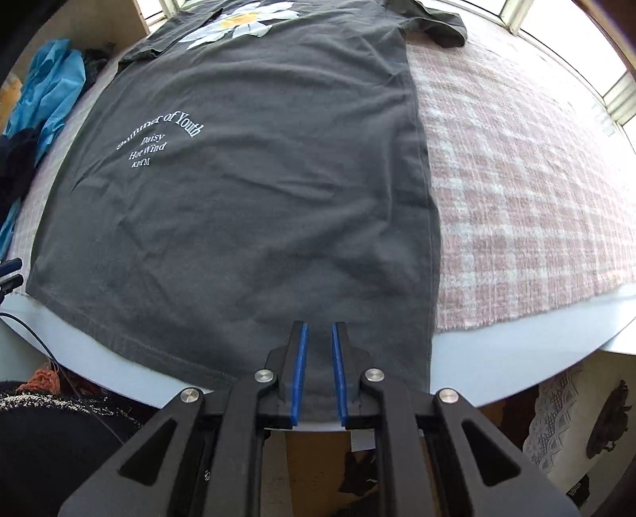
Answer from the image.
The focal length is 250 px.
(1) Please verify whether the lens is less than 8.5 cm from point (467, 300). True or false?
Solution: false
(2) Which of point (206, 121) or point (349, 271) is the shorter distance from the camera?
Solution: point (349, 271)
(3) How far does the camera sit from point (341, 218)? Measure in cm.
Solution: 13.7 cm
